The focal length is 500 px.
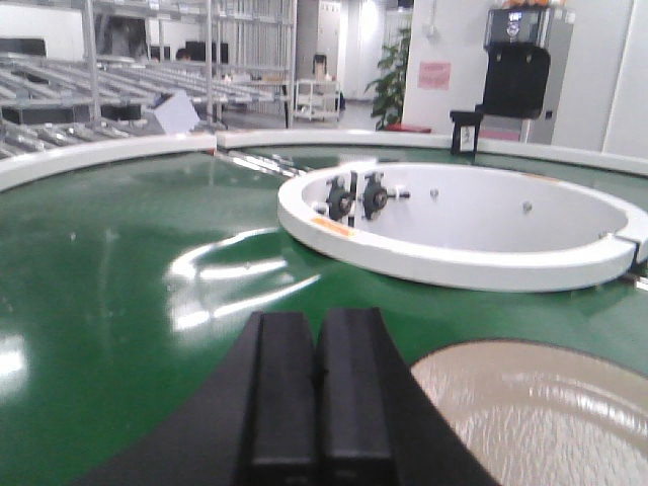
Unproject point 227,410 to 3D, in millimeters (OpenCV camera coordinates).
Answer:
(-14, 31, 83)

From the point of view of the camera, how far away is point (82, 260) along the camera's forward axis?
1.974 feet

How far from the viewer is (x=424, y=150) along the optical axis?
4.944ft

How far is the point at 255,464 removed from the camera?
7.8 cm

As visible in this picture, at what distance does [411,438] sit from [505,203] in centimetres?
105.1

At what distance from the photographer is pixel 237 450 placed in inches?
2.87

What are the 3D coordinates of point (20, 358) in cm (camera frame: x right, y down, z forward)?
(-23.6, 11.0, 40.9)

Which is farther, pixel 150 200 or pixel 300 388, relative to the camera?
pixel 150 200

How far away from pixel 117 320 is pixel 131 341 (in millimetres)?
43

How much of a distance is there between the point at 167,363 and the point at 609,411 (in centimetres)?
32.9

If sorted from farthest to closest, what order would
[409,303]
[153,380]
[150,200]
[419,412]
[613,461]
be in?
1. [150,200]
2. [409,303]
3. [153,380]
4. [613,461]
5. [419,412]

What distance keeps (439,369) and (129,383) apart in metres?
0.234

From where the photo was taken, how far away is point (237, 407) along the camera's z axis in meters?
0.084

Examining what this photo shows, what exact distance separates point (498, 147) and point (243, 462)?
1.564 m

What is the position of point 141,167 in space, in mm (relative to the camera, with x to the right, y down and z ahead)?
(-367, -120, 1081)

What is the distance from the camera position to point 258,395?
0.091 meters

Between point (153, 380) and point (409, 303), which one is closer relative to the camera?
point (153, 380)

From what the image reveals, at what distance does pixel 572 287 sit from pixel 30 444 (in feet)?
1.822

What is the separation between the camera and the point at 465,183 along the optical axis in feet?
3.548

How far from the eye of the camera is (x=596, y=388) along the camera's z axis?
359mm

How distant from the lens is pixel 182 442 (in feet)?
0.245

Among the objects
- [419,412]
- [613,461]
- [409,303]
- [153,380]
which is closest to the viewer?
[419,412]

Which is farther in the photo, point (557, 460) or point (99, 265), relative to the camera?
point (99, 265)
